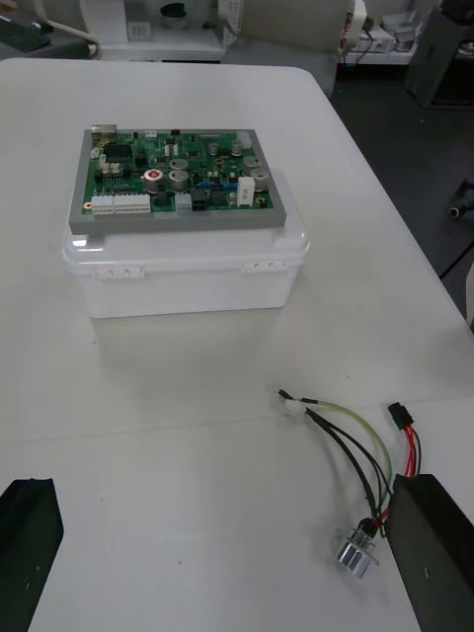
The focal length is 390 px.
whats closer to the camera pixel (356, 393) or pixel (332, 183)
pixel (356, 393)
Does the camera see pixel (450, 424) from a shorter distance than pixel (336, 105)? Yes or no?
yes
Judge whether pixel (53, 228) lies more than 400 mm away from the camera. Yes or no?
yes
What is the true 3D distance from pixel (332, 183) to pixel (53, 228)?
roughly 458 mm
At what distance from the camera does pixel (389, 16) appear?
roughly 2586 mm
